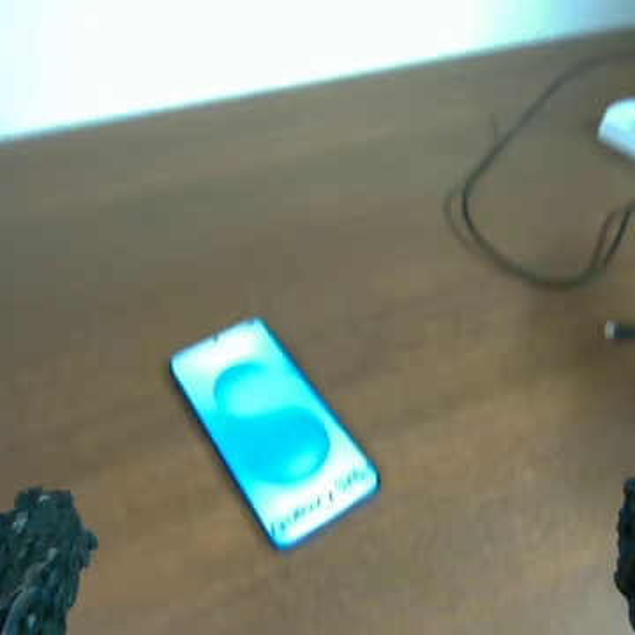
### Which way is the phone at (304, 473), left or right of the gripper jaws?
left

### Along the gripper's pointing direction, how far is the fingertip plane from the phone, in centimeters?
19.7

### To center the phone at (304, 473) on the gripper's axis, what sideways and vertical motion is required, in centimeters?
2.9 left, 16.3 down

